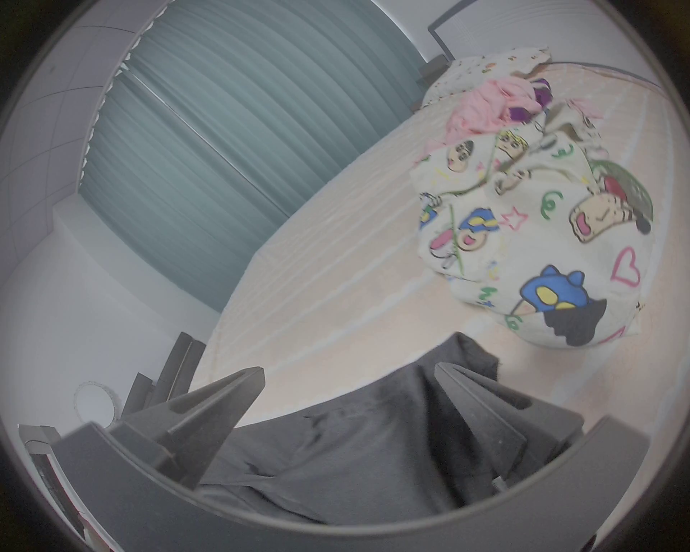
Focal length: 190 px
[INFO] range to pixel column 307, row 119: 1089 mm.
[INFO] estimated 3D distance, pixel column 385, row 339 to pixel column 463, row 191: 177 mm.
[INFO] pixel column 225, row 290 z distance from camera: 2010 mm.
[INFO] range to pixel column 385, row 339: 177 mm.
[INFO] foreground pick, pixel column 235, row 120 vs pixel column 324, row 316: Pixel column 324, row 316.
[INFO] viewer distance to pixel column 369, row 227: 337 mm.
